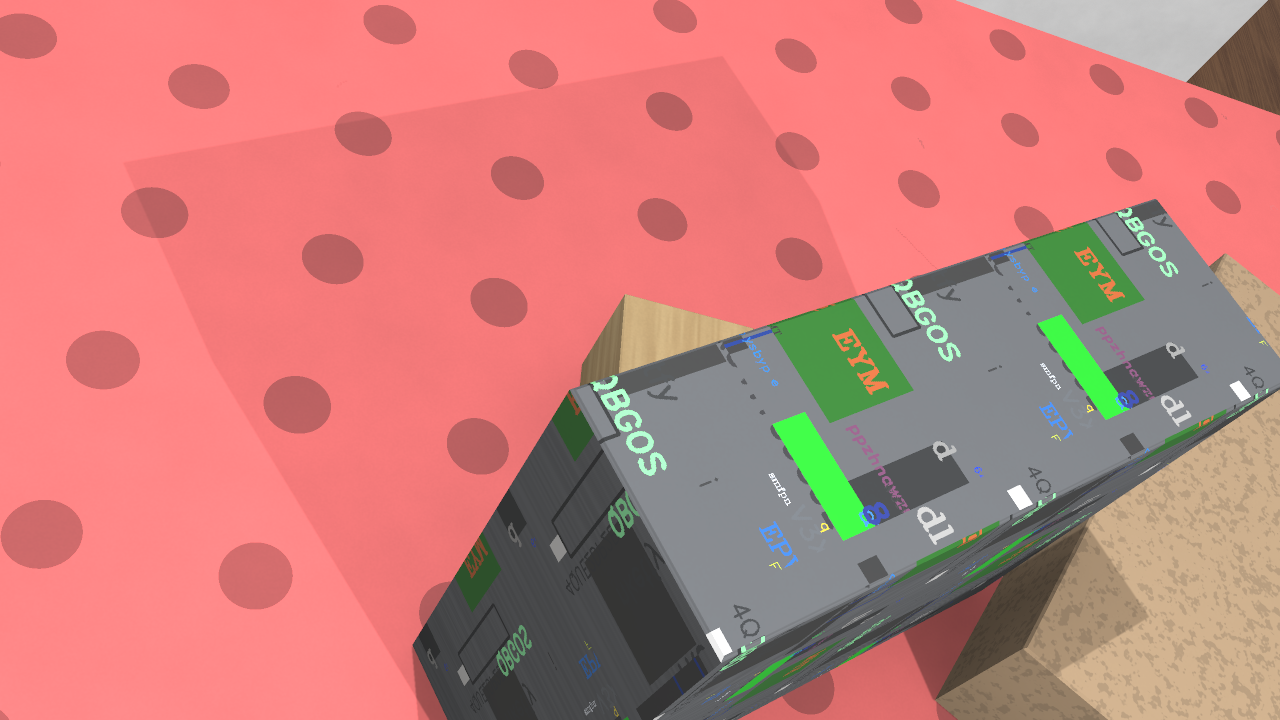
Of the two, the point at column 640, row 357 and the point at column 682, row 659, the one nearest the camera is the point at column 682, row 659.
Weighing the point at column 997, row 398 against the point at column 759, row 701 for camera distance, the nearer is the point at column 997, row 398.
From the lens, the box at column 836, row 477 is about 10.3 in away.
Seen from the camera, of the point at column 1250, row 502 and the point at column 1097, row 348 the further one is the point at column 1250, row 502.
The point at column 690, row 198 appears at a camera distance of 19.4 in.
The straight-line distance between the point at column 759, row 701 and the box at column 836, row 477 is 5.0 in.
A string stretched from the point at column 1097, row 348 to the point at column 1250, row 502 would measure 6.8 in.
